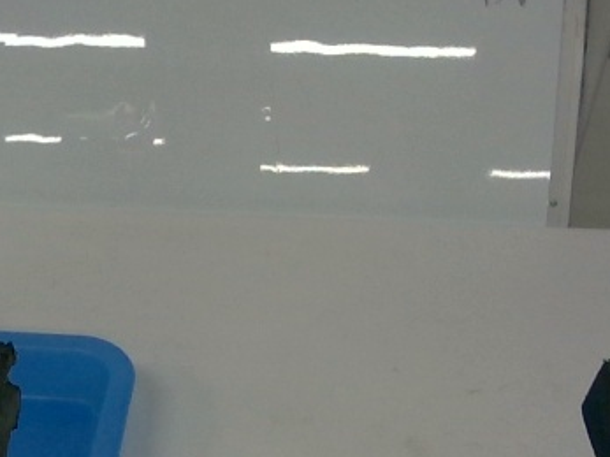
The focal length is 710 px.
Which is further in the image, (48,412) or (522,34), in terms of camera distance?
(522,34)

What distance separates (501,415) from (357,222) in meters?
0.23

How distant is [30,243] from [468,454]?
35.3 centimetres

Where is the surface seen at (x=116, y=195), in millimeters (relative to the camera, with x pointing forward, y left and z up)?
(610, 165, 28)

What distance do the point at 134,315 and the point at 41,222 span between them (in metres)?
0.15

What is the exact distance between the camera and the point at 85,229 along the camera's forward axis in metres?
0.56

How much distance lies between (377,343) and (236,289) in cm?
10.8

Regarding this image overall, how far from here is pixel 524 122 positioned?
64.2 centimetres

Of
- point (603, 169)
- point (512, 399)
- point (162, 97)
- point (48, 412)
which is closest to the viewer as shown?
point (48, 412)

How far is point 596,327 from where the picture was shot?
20.50 inches

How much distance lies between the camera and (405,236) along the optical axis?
0.60m

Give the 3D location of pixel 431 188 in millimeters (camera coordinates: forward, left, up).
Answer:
(643, -112, 35)

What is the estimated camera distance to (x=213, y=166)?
2.014 feet

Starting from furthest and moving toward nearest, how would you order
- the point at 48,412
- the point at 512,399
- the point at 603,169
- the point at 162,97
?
the point at 603,169 > the point at 162,97 > the point at 512,399 > the point at 48,412

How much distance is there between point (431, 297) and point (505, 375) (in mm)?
84

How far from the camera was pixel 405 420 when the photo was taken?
0.42 meters

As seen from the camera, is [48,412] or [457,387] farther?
[457,387]

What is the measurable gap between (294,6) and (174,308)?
283mm

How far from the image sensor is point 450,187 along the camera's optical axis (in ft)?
2.12

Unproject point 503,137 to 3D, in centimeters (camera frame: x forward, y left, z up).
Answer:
(64.5, -17.5, 8.0)

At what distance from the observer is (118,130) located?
599 millimetres

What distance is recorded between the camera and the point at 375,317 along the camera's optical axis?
0.50 meters

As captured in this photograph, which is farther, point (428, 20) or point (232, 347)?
point (428, 20)
